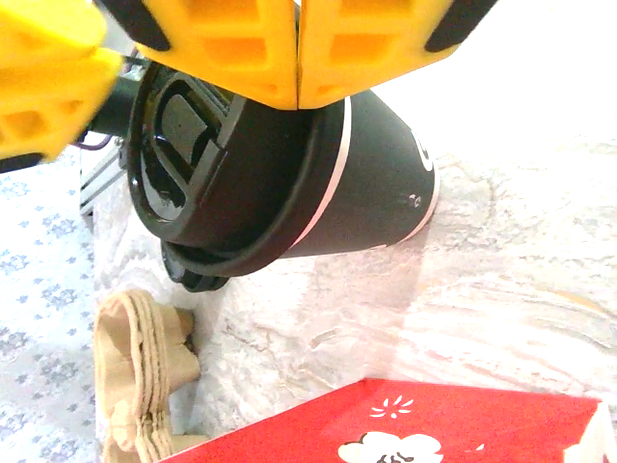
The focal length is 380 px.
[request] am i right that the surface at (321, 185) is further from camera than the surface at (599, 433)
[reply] No.
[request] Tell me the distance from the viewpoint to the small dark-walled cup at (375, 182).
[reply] 12.3 centimetres.
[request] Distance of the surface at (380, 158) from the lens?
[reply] 12.2 centimetres.
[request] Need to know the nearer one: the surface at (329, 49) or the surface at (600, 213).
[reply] The surface at (329, 49).
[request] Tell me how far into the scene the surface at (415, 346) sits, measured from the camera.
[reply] 18.9 centimetres.
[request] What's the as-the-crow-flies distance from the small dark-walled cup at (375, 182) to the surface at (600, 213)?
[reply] 8.8 centimetres.
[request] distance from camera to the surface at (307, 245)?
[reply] 12.0 centimetres.
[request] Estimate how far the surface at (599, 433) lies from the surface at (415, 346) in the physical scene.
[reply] 7.8 centimetres.
